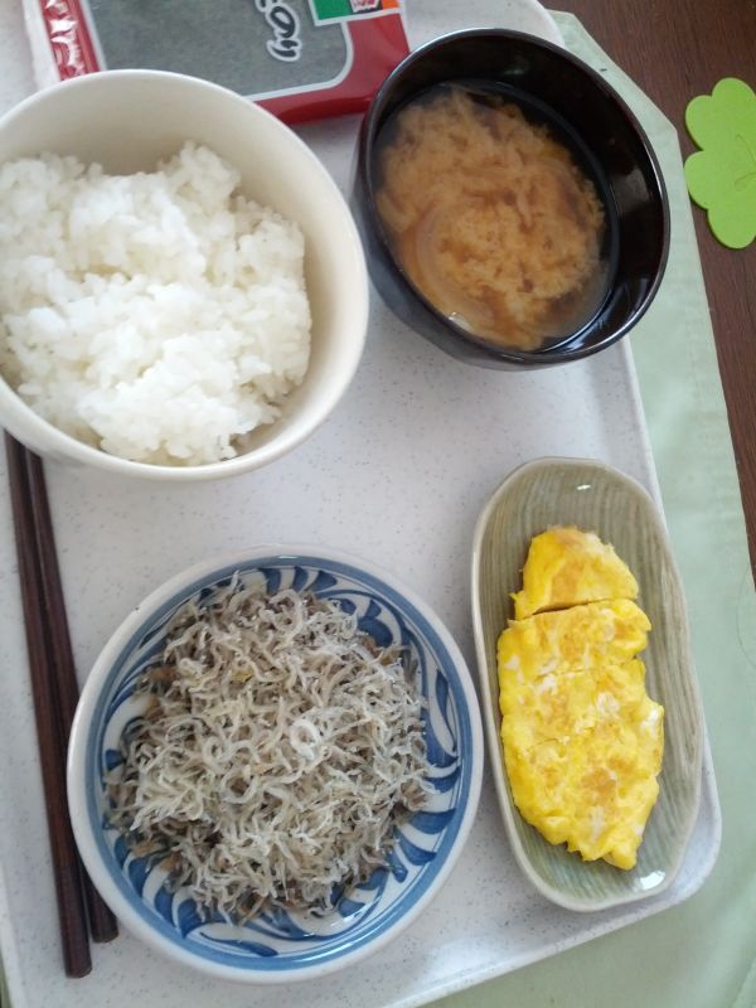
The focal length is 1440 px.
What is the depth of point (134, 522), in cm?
49.9
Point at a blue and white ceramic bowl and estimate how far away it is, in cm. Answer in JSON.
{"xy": [412, 842], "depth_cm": 50.3}
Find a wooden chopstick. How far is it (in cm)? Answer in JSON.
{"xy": [62, 662], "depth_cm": 47.6}
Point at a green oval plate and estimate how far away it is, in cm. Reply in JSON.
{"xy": [662, 659], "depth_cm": 55.9}
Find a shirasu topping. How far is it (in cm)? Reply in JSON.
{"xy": [270, 752], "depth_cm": 48.5}
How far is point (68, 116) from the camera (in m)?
0.460
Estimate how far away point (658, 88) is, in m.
0.661
